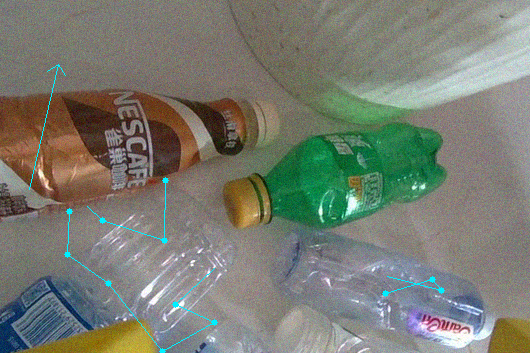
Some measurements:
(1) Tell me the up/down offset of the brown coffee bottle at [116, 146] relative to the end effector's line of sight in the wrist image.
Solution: 1.3 cm up
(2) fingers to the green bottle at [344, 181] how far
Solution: 15.0 cm
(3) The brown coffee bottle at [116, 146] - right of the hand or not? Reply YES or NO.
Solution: NO
